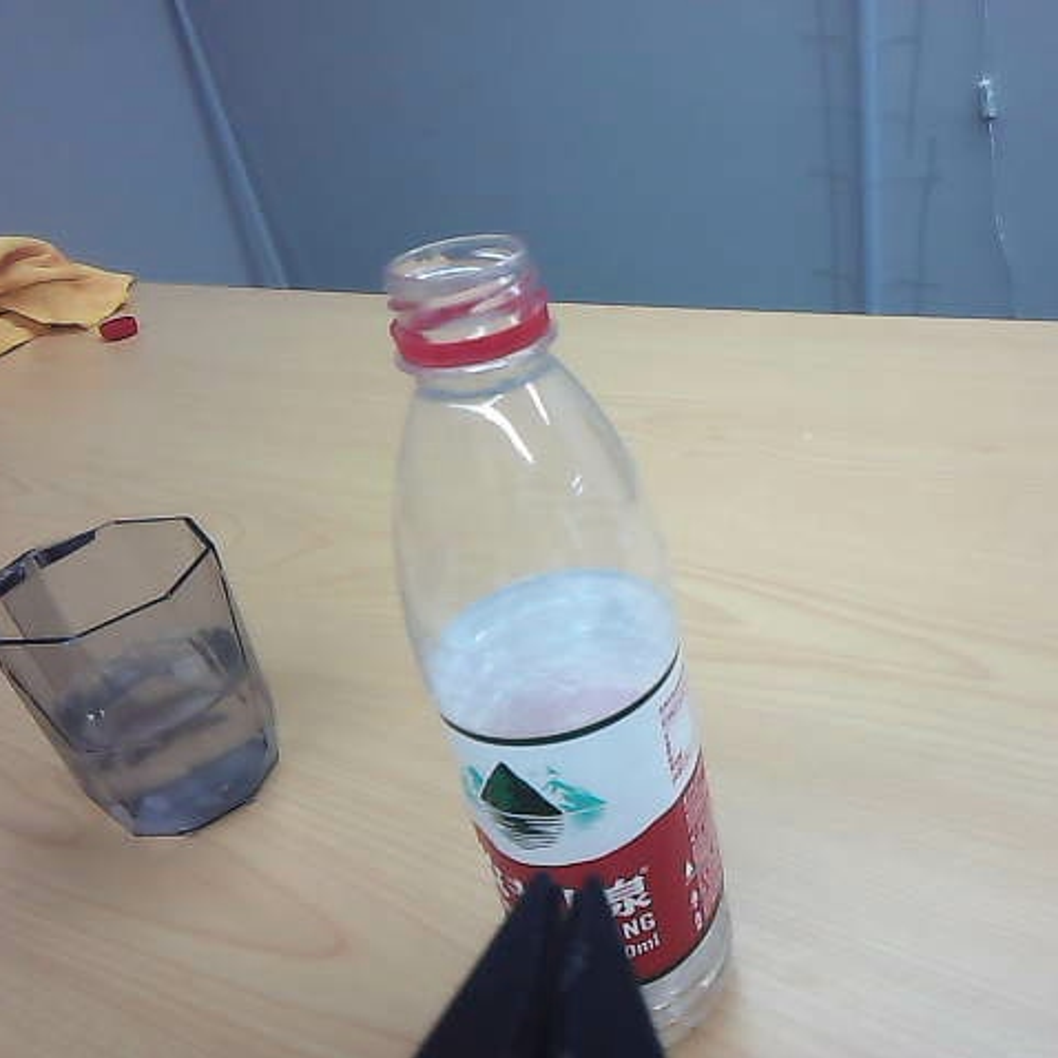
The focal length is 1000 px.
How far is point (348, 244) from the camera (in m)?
2.458
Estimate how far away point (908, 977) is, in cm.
29.8
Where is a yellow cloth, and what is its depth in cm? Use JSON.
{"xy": [25, 286], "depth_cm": 99.2}
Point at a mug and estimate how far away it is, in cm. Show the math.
Location: (133, 676)
Edge pixels: (77, 534), (187, 833)
Span in the image = √((187 - 77)² + (833 - 534)²) = 319 px
Physical span ≈ 12.1 cm
Depth = focal length · physical span / span in the image = 1000 · 12.1 / 319 = 37.9 cm
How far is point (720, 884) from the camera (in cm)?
28.4
